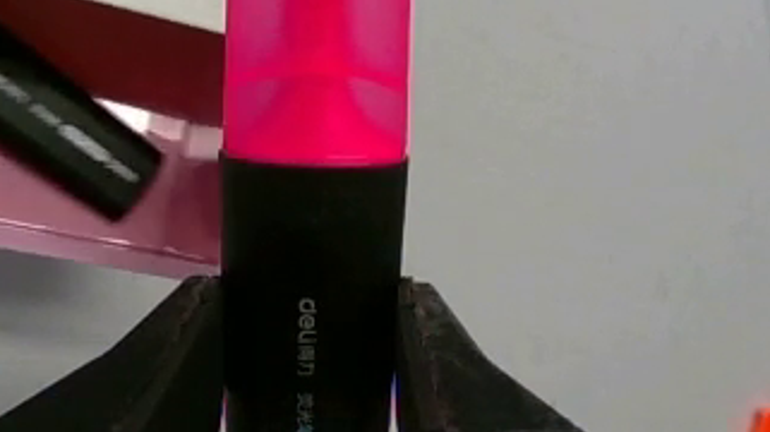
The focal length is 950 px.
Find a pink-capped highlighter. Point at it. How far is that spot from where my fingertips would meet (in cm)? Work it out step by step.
Where the fingertips would meet: at (310, 302), depth ~ 14.9 cm
Pink-capped highlighter: at (317, 25), depth ~ 12.5 cm
Forward = object depth - fingertip depth = 12.5 - 14.9 = -2.4 cm
Right of the fingertips ~ 0.2 cm
Down from the fingertips ~ -3.9 cm
Straight-line distance = sqrt(forward**2 + right**2 + down**2) = sqrt((-2.4)**2 + 0.2**2 + (-3.9)**2) = 4.6 cm
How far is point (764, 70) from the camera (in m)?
0.475
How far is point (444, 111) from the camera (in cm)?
40.6
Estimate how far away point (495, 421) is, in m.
0.088
